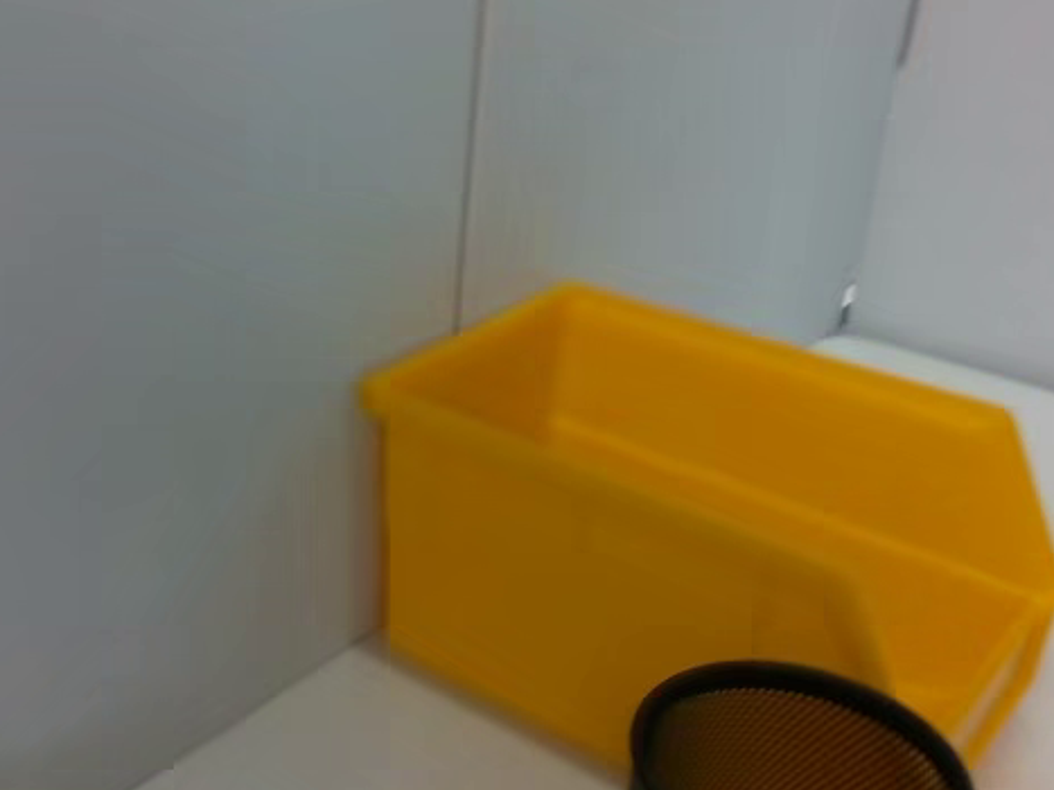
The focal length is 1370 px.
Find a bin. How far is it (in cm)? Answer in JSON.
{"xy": [633, 490], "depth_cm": 43.4}
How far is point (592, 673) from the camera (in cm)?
47.9
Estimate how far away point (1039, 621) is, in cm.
48.4
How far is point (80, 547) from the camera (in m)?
0.417
